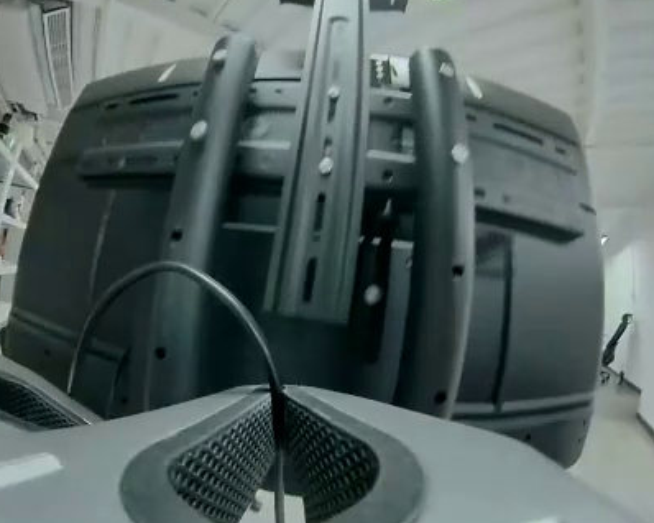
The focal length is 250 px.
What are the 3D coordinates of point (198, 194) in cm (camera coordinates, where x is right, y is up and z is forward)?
(-9.8, 5.2, 17.1)

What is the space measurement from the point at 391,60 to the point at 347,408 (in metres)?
0.54

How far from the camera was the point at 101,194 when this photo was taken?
28.0 centimetres

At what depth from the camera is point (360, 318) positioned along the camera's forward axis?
0.809 ft

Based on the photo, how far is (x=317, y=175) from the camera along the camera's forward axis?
0.720 ft

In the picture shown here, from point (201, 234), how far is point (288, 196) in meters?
0.08

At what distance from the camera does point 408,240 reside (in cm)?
25.7

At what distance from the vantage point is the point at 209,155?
17.8 cm

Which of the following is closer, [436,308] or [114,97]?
[436,308]

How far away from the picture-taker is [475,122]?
0.25 m

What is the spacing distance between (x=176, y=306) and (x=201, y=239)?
0.05m

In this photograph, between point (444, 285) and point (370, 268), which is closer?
point (444, 285)

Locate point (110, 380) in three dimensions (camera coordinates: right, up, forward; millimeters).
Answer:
(-271, -159, 229)

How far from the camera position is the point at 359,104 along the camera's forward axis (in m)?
0.23

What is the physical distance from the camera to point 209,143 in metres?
0.18

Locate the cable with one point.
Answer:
(201,277)

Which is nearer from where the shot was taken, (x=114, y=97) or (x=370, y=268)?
(x=370, y=268)

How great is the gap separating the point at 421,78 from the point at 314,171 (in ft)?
0.46
